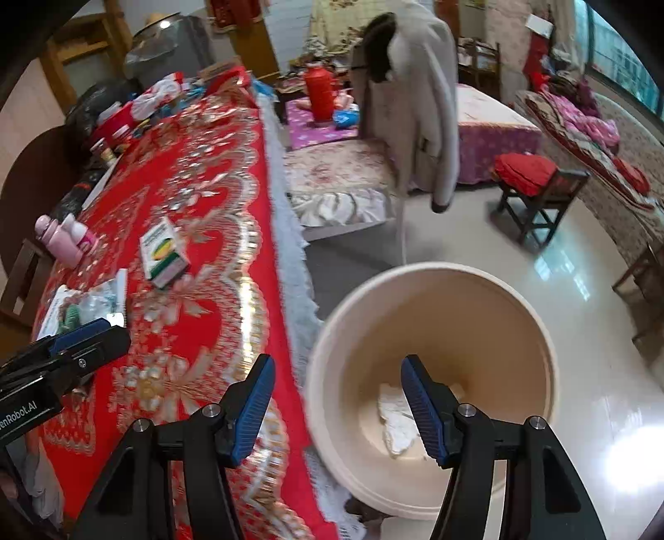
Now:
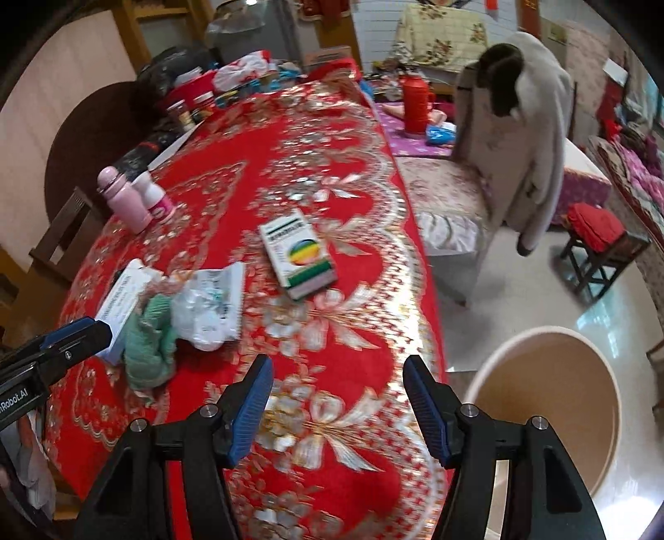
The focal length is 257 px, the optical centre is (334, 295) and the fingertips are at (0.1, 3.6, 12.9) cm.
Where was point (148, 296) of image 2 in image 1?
[65, 307]
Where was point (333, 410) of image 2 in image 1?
[181, 369]
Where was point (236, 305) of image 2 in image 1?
[121, 302]
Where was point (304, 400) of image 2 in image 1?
[165, 365]
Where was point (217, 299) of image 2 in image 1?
[111, 300]
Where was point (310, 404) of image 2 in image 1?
[168, 368]
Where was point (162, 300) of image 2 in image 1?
[74, 307]
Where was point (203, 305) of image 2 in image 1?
[102, 306]
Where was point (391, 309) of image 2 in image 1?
[223, 278]
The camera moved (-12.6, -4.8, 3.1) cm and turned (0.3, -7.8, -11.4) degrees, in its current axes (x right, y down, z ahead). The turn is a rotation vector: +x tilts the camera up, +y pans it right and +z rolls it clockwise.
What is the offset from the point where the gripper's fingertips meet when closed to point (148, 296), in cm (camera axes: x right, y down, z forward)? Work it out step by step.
Match in image 1: (65, 307)
Lens distortion: too large to triangulate
Depth ≈ 19.1 cm
Right of the camera ≈ -17.1 cm
Down from the camera ≈ 0.1 cm
Offset = (right, down, depth) − fingertips = (-17.1, 0.1, 19.1) − (0.1, 3.6, 12.9) = (-17.2, -3.5, 6.2) cm
Would closing now pinch that exact spot? no
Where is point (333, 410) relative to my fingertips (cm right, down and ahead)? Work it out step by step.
Match in image 1: (181, 369)
Lens distortion: too large to triangulate
Depth ≈ 19.2 cm
Right of the camera ≈ 0.0 cm
Down from the camera ≈ 9.2 cm
Offset = (right, down, depth) − fingertips = (0.0, 9.2, 19.2) − (0.1, 3.6, 12.9) = (-0.1, 5.6, 6.3) cm
Would closing now pinch that exact spot? no
